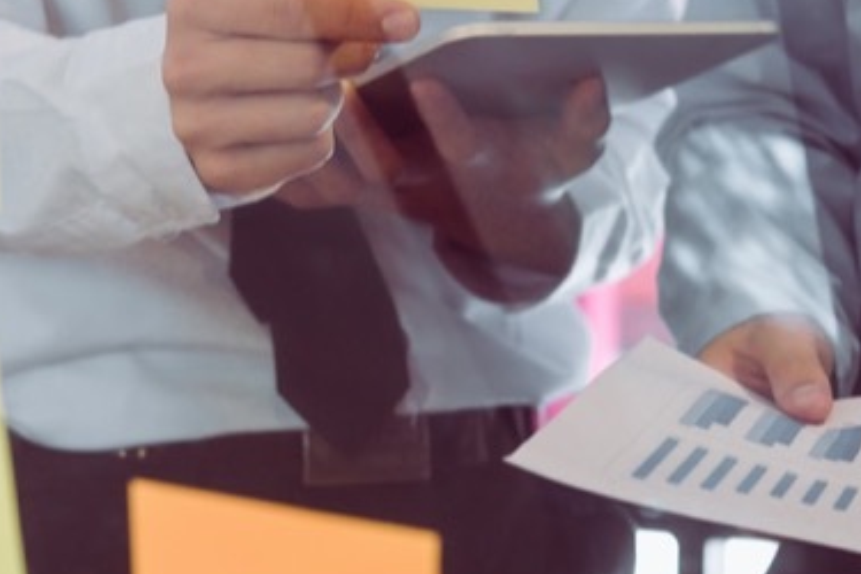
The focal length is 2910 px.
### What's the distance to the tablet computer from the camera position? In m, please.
~1.31 m

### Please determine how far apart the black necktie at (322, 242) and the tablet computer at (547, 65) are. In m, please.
~0.16 m

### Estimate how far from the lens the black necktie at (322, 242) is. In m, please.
~1.40 m

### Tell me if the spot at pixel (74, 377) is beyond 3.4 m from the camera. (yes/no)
no

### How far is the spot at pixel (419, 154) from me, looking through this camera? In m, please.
~1.36 m

